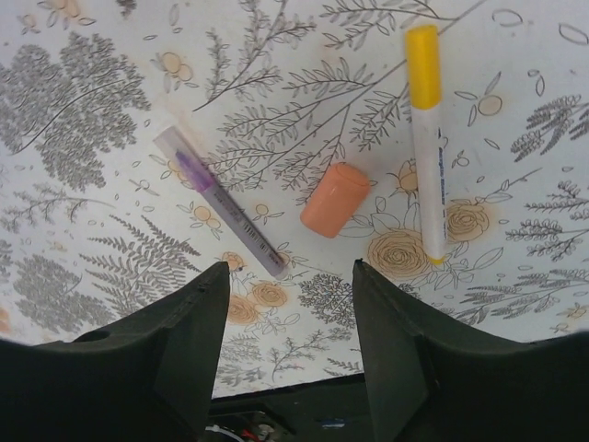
Suppose the robot picks up the purple pen at pixel (172, 143), then the orange cap at pixel (344, 186). Which way does its hand move between the picks, right or left? right
Working left-to-right across the frame, which of the purple pen at pixel (172, 143) and the orange cap at pixel (344, 186) gets handled last, the orange cap at pixel (344, 186) or the purple pen at pixel (172, 143)? the orange cap
Suppose the image is mirrored so that its left and right trade places. Is the yellow-capped pen at pixel (420, 39) then on the left or right side? left
Suppose a haze effect is added that grows stronger toward the top of the picture; which of the yellow-capped pen at pixel (420, 39) or the purple pen at pixel (172, 143) looks hazier? the yellow-capped pen
In a Cartesian frame with y pointing up over the image, would subtracting the y of the yellow-capped pen at pixel (420, 39) from the y of the orange cap at pixel (344, 186) give a positive or negative number? negative
